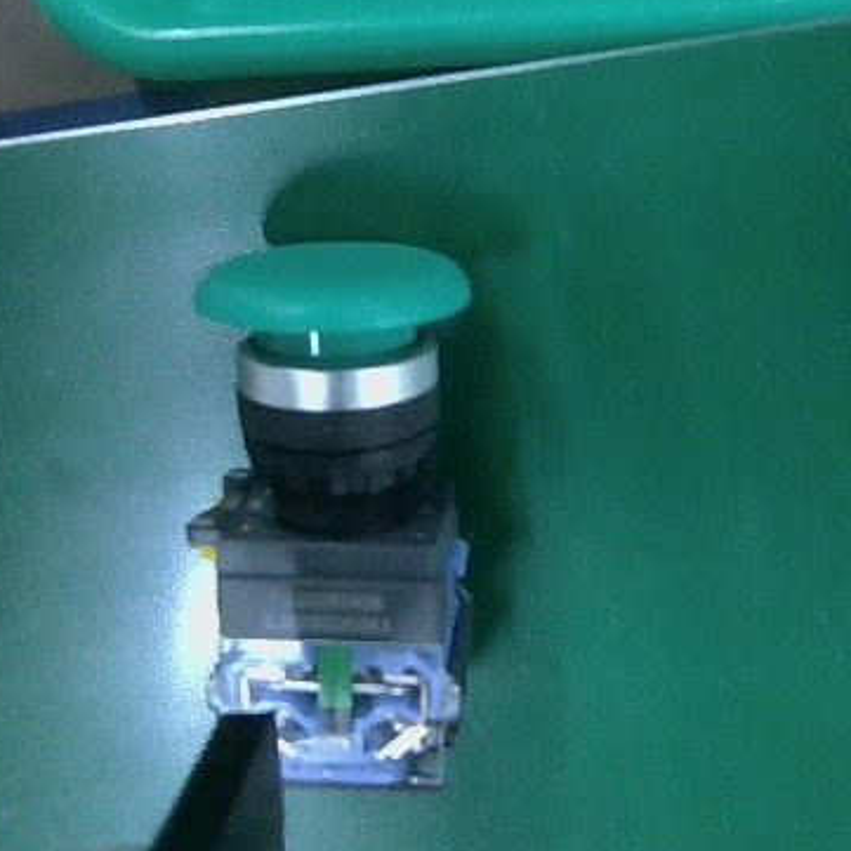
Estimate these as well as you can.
(1) Which ways, and how much each, should the gripper shift so its fingertips land on the shallow green plastic tray at 446,5 (m)? Answer in a sentence.
Solution: Seen from the gripper's frame, the fingertips reach the shallow green plastic tray at 446,5 by moving 0.022 metres left, 0.117 metres up and 0.065 metres forward.
(2) How far do the arm's fingertips sit from the long dark-green conveyor belt at 800,394 (m)? Answer in a sentence.
Solution: The long dark-green conveyor belt at 800,394 is located 0.063 metres from the end effector's fingertips.
